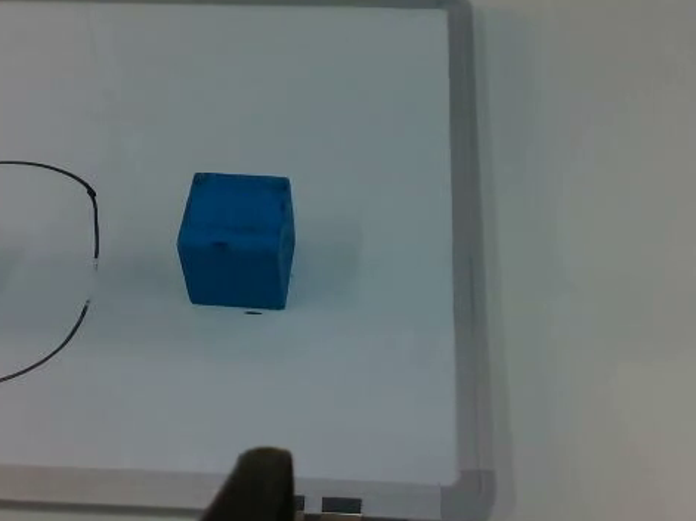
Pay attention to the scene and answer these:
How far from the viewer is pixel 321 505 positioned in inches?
15.37

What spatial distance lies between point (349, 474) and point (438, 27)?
1.092 feet

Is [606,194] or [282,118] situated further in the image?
[282,118]

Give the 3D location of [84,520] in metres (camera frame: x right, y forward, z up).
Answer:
(-0.116, 0.398, -0.115)

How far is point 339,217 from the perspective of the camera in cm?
50.1

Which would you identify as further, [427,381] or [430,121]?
[430,121]

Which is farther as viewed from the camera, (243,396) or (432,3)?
(432,3)

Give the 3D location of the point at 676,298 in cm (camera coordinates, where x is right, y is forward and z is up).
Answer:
(16.8, 46.6, -2.0)

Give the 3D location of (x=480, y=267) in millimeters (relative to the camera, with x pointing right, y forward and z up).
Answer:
(70, 478, -4)

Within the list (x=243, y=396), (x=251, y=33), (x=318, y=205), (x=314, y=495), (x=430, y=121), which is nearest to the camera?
(x=314, y=495)

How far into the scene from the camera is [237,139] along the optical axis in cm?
54.4

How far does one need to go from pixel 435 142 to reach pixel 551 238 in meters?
0.094

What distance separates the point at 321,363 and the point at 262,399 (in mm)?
34

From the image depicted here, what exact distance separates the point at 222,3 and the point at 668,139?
0.313 m

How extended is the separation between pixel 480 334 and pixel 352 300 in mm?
68

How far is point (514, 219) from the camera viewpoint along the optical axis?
0.505 metres

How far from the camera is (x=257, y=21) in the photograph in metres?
0.620

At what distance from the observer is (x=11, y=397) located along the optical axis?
433mm

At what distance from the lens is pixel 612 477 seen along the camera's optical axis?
0.404 m

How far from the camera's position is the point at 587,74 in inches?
22.90

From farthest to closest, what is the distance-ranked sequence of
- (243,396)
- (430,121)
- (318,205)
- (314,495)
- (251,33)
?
(251,33) → (430,121) → (318,205) → (243,396) → (314,495)

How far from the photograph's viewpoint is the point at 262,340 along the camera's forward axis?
1.476 feet

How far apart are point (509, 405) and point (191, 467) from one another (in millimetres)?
151
